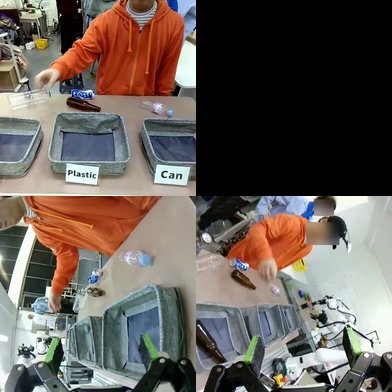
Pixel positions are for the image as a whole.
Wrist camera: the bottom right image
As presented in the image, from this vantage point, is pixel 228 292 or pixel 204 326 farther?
pixel 228 292

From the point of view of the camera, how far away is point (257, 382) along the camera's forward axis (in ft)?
0.257

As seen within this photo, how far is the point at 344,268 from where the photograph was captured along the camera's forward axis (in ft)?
12.302

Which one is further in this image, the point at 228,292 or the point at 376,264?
the point at 376,264

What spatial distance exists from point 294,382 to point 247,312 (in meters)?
0.812

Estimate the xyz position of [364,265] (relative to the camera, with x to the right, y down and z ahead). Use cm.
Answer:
(185.3, -75.3, 355.1)

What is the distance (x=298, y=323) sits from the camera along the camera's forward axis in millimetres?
1291

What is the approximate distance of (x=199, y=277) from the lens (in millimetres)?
558

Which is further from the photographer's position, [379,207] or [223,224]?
[223,224]

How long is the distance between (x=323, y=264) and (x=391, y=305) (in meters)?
2.157

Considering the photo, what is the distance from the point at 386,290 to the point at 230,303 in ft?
12.415

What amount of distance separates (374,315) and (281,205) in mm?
3416

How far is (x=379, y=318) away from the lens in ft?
11.075

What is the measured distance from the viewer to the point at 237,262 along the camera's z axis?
0.816 m

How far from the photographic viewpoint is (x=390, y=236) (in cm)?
211.4

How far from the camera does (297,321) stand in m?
1.293

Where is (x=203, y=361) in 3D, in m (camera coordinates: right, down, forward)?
(-0.324, 0.238, 0.417)
